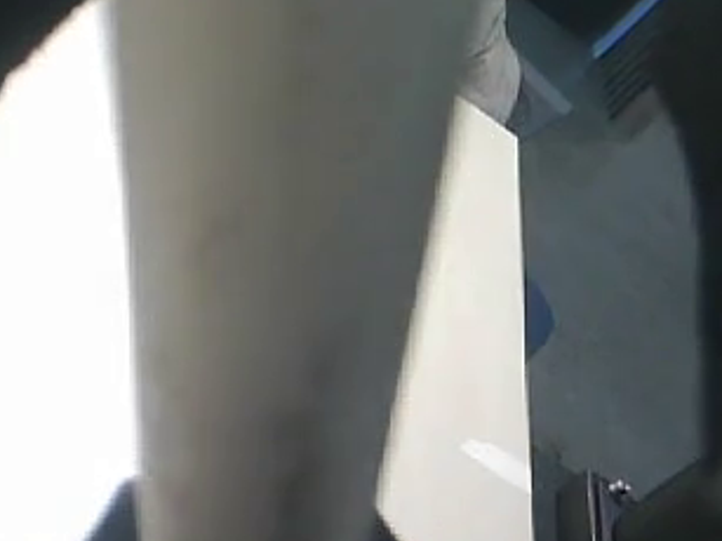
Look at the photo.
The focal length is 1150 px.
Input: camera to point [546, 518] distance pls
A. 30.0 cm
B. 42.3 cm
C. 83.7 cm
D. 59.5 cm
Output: D
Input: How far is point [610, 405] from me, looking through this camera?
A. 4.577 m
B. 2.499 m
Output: B
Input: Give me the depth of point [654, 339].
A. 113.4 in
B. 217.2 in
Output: A
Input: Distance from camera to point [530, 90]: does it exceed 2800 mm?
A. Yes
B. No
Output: B
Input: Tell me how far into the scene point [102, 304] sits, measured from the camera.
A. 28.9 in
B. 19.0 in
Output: B
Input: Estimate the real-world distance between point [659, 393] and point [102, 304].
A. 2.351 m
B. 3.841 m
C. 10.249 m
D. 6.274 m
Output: A
